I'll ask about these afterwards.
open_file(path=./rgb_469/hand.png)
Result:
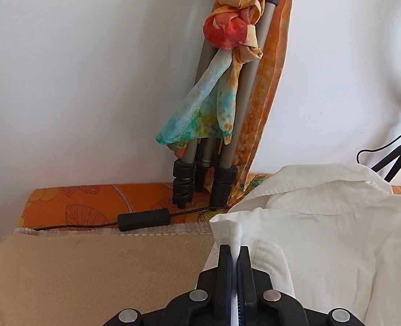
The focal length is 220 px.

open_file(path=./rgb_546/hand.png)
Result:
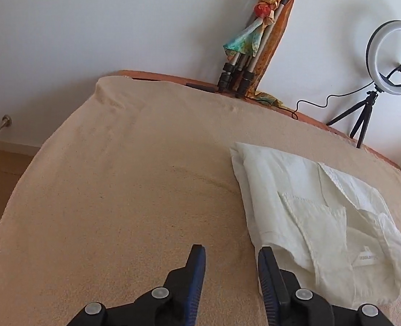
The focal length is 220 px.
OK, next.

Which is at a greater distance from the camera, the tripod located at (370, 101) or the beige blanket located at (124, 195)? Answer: tripod
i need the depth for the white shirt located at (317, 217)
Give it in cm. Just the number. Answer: 21.6
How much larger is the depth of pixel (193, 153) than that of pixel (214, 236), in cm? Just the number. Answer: 9.5
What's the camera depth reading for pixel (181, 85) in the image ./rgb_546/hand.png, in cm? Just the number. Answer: 47.5
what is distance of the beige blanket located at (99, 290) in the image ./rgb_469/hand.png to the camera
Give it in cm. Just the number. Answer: 19.0
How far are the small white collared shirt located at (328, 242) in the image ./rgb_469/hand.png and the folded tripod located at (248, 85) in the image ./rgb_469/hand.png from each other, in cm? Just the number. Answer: 17.6
